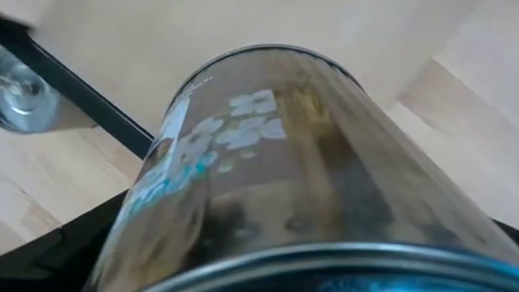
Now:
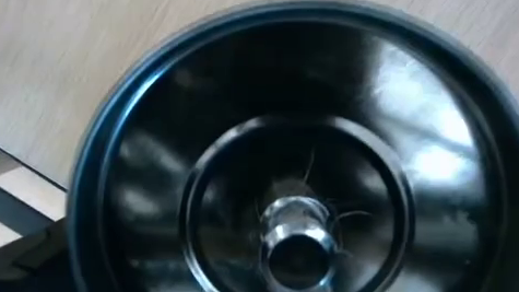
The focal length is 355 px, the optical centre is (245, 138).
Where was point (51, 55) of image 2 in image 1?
[117, 14]
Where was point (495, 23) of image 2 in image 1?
out of view
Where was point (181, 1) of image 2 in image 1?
out of view
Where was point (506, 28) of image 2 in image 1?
[428, 3]
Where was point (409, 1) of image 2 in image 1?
out of view
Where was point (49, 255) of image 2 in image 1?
on the gripper
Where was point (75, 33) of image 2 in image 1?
out of view
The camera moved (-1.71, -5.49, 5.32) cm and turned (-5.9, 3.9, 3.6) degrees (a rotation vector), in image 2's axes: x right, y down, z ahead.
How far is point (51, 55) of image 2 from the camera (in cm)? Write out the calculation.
In image 1: (117, 14)
Lens distortion: small
With the camera's turn undone = (117, 14) rotated by (5.9, -3.9, -3.6) degrees = (73, -23)
Disparity in y = -23 − 55 = -78 px
Pixels from centre = -23 − 138 = -161 px
Depth = (focal length × move down − pixels from centre × move ahead) ÷ disparity = (355 × (-5.49) − (-161) × 5.32) ÷ (-78) = (-1948.95 − (-856.52)) ÷ (-78) = -1092.43 ÷ (-78) = 14.0 cm
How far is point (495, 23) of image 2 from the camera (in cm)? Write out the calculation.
In image 1: out of view, so can't triangulate
Depth ≈ 12.8 cm
